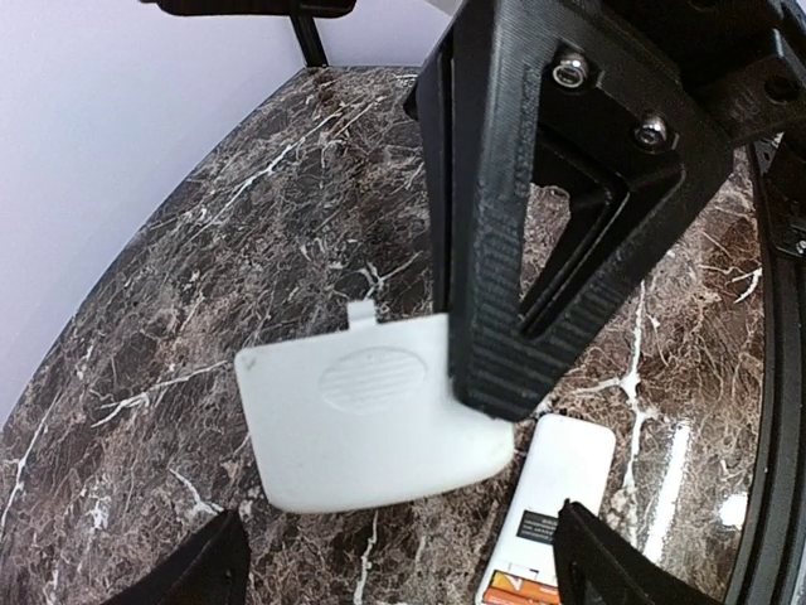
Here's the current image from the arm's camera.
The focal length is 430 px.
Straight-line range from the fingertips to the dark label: 17.0 cm.
